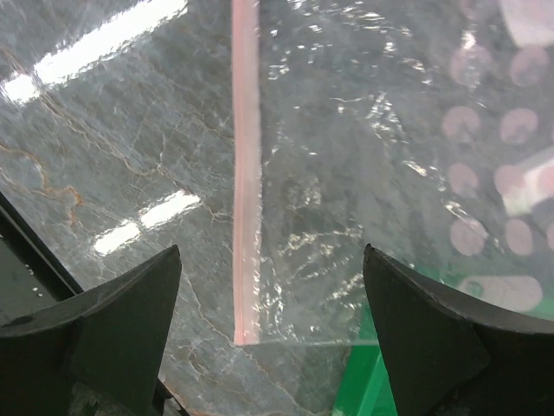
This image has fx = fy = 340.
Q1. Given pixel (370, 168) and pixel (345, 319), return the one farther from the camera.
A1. pixel (345, 319)

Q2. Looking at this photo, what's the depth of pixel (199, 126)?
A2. about 23.1 centimetres

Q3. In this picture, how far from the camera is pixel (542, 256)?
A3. about 24.2 centimetres

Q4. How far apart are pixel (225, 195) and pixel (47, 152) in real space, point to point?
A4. about 12.1 centimetres

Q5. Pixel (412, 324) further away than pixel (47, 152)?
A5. no

